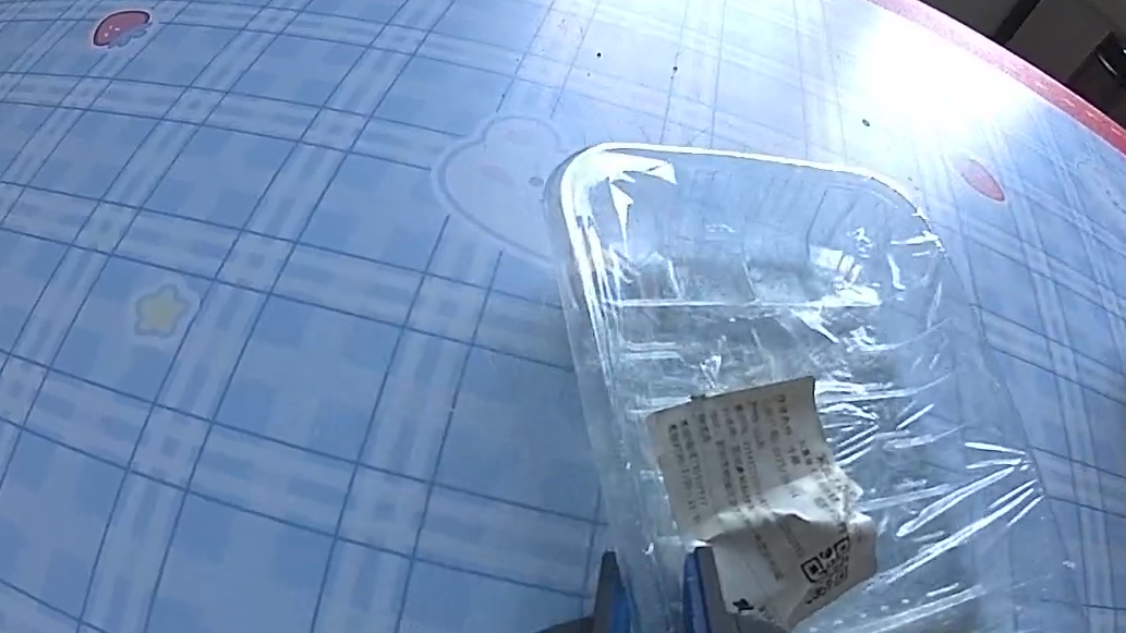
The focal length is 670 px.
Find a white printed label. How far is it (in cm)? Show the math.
Location: (747, 464)
Edge pixels: (726, 393), (808, 615)
Size in the image = sqrt((808 - 726)^2 + (615 - 393)^2) = 237 px
True size ≈ 5.0 cm
Distance = focal length * true size / size in the image = 670 * 5.0 / 237 = 14.1 cm
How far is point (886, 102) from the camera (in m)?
0.258
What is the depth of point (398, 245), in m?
0.154
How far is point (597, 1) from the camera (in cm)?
23.0
